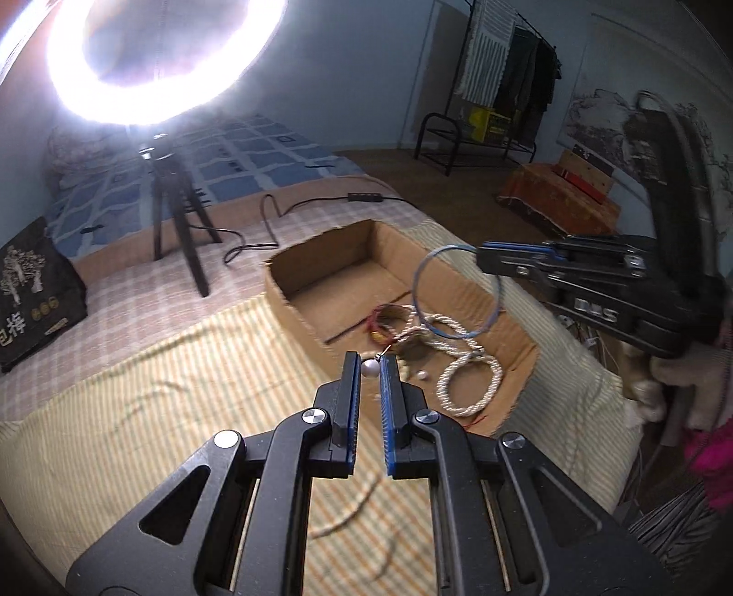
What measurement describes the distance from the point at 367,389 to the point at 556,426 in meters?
0.24

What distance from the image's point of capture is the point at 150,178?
21.79 inches

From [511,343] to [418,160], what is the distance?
6.179 ft

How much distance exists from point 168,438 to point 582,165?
6.929 feet

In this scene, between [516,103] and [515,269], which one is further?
[516,103]

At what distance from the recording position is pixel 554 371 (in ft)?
1.01

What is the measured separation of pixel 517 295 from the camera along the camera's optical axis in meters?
0.40

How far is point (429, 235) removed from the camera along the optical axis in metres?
0.47

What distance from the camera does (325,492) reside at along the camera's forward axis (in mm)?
183

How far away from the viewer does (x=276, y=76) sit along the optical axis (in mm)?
1162

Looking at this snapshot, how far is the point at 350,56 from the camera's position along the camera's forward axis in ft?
4.22

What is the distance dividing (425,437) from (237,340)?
0.25 metres

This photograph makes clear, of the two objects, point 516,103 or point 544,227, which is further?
point 516,103

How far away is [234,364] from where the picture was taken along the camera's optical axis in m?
0.25

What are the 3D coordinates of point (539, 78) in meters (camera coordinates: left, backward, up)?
(-1.340, -1.422, 1.652)

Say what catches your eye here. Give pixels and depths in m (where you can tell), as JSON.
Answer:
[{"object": "black bag", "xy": [32, 294]}, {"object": "loose pearl", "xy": [423, 376], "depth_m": 0.267}, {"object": "white pearl earring", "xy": [369, 368], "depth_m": 0.118}, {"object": "striped cloth", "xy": [161, 413], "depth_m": 0.194}, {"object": "cable", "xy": [288, 211]}, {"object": "red bracelet", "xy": [380, 321]}]

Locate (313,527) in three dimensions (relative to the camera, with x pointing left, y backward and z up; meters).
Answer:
(0.043, -0.160, -0.186)

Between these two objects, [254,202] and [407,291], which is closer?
[407,291]
